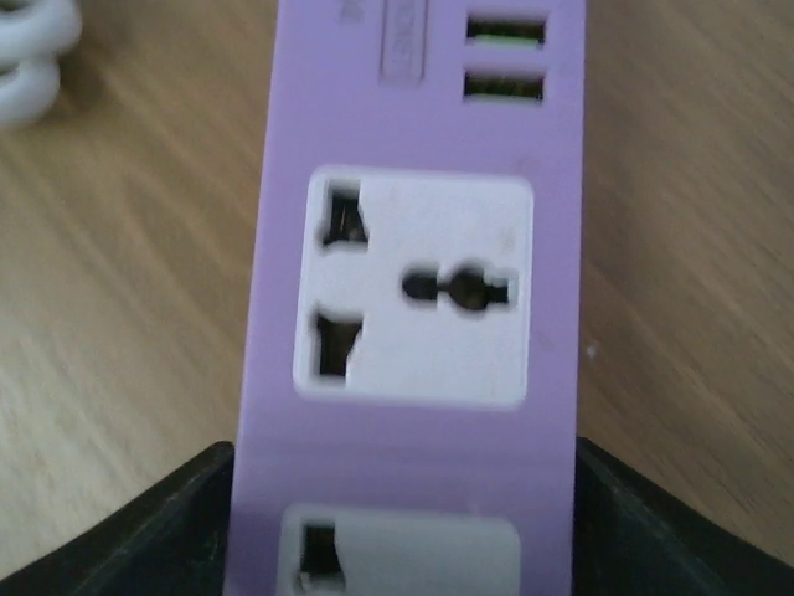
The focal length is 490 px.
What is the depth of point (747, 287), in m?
0.101
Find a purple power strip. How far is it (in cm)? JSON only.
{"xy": [385, 87], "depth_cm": 7.6}
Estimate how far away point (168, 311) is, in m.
0.102
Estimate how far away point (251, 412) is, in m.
0.068
